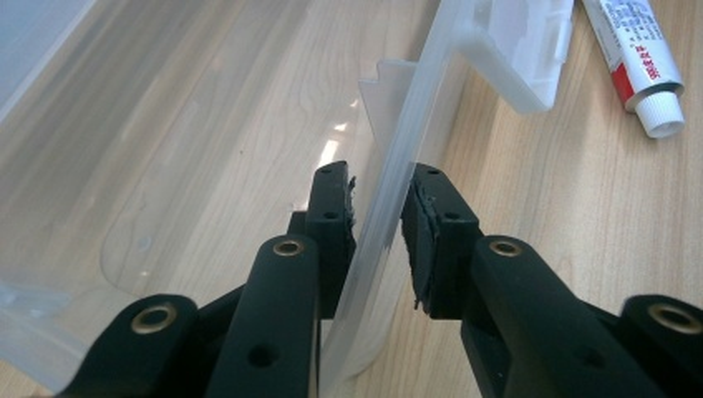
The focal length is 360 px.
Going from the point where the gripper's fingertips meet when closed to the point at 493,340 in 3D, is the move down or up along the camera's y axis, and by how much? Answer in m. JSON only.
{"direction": "down", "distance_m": 0.027}

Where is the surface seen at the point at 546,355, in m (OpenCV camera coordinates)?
(0.027, 0.022, 0.050)

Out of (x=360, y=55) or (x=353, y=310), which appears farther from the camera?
(x=360, y=55)

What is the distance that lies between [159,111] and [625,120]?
277 mm

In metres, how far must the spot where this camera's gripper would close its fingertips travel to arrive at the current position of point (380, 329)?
0.077

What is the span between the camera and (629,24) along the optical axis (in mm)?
177

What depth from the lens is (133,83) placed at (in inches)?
10.06

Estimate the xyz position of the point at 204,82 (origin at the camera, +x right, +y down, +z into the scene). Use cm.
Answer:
(-10.2, -8.1, 24.8)

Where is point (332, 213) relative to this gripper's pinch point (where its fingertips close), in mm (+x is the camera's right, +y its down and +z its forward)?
(-14, 1, -25)

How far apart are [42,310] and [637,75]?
0.329 metres

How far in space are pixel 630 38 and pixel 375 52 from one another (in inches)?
5.25

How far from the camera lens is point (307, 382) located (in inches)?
1.86

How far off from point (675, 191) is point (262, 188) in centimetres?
20.1

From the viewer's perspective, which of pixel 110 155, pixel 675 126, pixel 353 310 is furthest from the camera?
pixel 110 155

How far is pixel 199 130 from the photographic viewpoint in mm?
232

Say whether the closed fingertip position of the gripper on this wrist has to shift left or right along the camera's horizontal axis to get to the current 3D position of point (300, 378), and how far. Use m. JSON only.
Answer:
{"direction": "left", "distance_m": 0.017}

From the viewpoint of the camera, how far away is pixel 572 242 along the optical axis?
16.1 centimetres

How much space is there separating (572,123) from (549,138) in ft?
0.048

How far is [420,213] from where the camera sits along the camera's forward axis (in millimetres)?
88

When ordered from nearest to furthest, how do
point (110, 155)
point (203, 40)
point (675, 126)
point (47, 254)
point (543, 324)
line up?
point (543, 324) → point (675, 126) → point (47, 254) → point (110, 155) → point (203, 40)

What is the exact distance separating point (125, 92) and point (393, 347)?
24.6 centimetres

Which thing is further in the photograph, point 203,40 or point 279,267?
point 203,40

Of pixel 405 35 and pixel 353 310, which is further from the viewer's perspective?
pixel 405 35

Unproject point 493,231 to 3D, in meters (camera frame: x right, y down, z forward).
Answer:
(0.067, 0.015, 0.170)

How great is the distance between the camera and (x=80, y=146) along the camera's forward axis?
9.22 inches

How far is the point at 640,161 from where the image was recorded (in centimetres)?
16.9

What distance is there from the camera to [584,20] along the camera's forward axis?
20.6 centimetres
